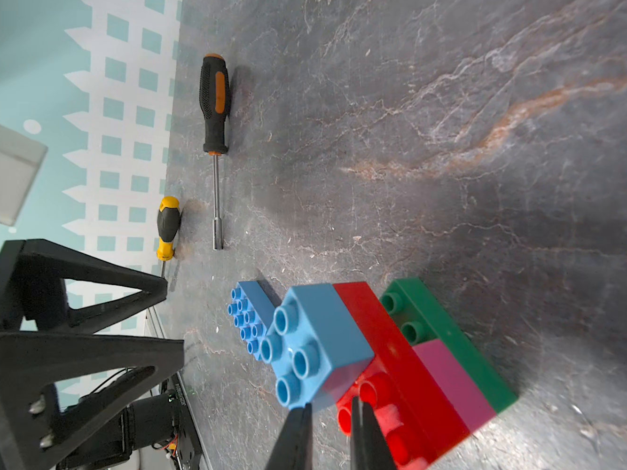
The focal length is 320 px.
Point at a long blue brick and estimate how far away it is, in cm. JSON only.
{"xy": [315, 348], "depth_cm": 10.2}
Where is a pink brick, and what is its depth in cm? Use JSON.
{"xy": [452, 379], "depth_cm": 11.6}
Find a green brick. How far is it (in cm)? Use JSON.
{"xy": [409, 301], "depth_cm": 14.3}
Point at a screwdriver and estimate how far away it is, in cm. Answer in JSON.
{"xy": [215, 75], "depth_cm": 33.2}
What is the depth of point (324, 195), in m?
0.221
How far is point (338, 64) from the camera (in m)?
0.210
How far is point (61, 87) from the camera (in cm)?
50.5
